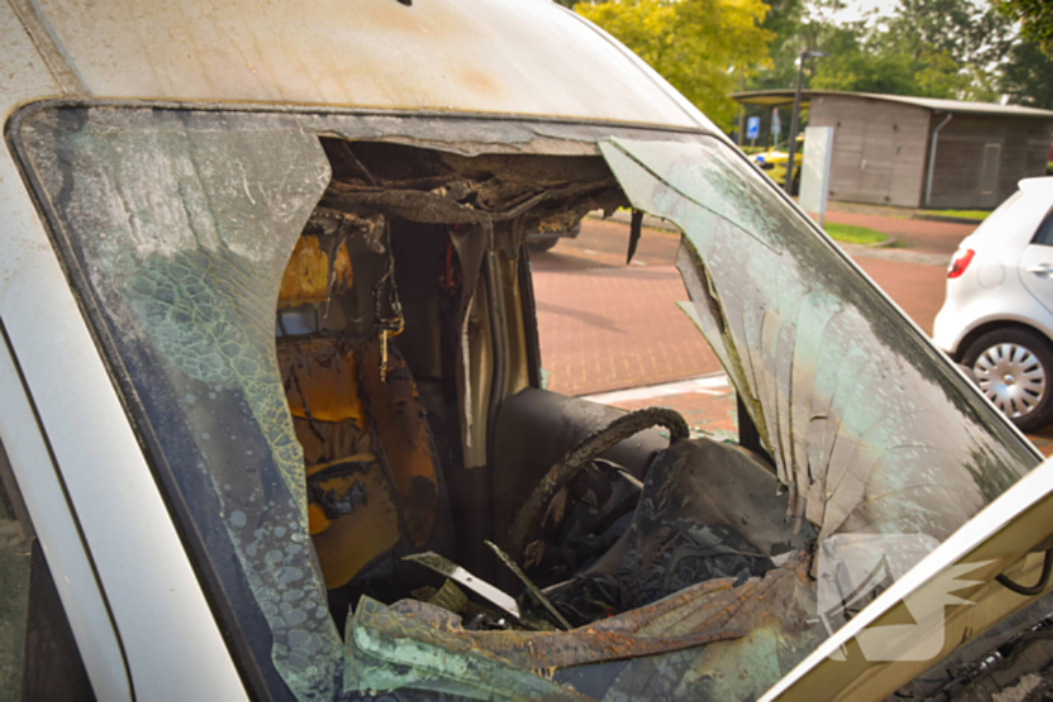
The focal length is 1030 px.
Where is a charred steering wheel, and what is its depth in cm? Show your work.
Pixel: (582, 460)
Edge pixels: (509, 531), (667, 408)
Apparent size = √((667 − 509)² + (531 − 408)²) = 200 px
True size ≈ 33.0 cm
Depth = focal length × true size / apparent size = 1030 × 33.0 / 200 = 169.9 cm
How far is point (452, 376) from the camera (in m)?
2.175
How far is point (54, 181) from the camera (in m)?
1.129
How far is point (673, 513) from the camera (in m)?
1.605
